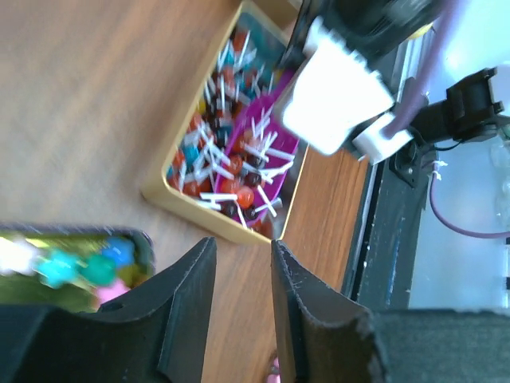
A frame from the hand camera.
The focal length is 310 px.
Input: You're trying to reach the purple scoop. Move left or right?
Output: right
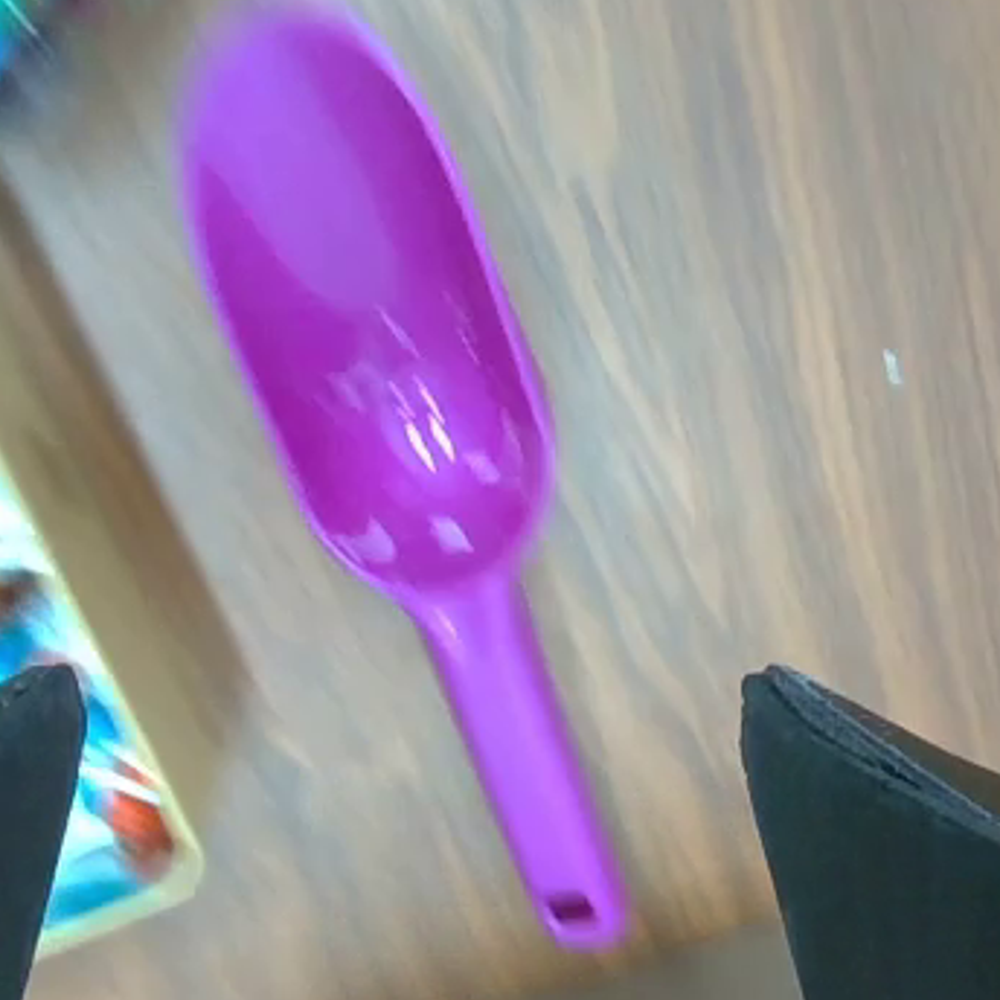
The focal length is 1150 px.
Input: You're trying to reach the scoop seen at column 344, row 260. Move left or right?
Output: left
